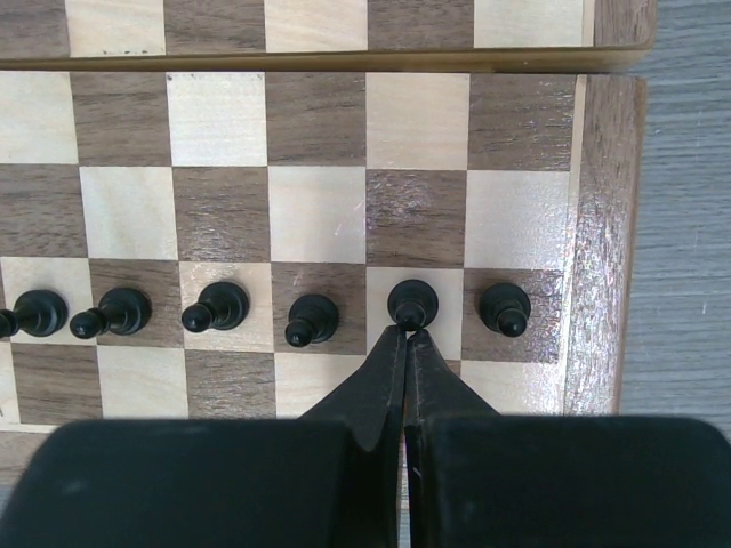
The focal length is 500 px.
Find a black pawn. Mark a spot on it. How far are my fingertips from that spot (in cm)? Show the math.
Where the fingertips would meet: pixel (404, 340), depth ≈ 14.9 cm
Black pawn: pixel (219, 311), depth ≈ 15.0 cm
Forward = object depth − fingertip depth = 15.0 − 14.9 = 0.1 cm
Right of the fingertips ≈ -5.6 cm
Down from the fingertips ≈ -0.9 cm
Distance = √(forward² + right² + down²) = √(0.1² + (-5.6)² + (-0.9)²) = 5.7 cm
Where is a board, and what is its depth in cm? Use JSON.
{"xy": [334, 183], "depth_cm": 15.1}
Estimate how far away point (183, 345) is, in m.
0.163
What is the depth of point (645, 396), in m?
0.183
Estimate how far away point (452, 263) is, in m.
0.153
